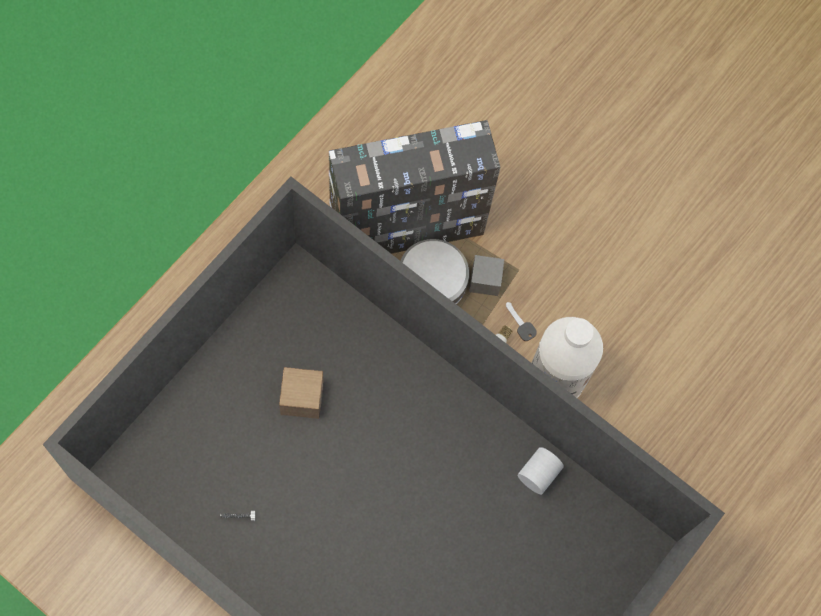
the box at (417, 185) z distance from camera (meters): 1.65
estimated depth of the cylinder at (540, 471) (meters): 1.72
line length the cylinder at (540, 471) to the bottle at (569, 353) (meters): 0.16
